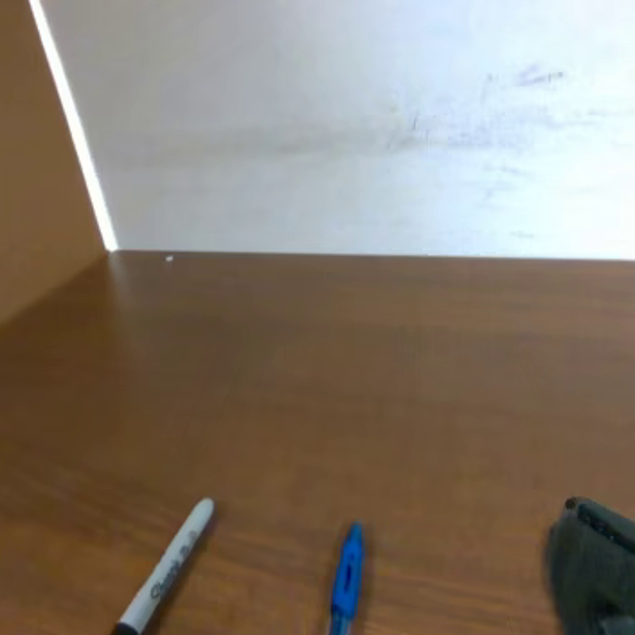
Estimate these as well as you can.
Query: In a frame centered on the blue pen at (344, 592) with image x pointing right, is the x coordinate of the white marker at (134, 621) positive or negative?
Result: negative
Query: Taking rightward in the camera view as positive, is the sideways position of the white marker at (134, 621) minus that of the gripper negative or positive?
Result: negative
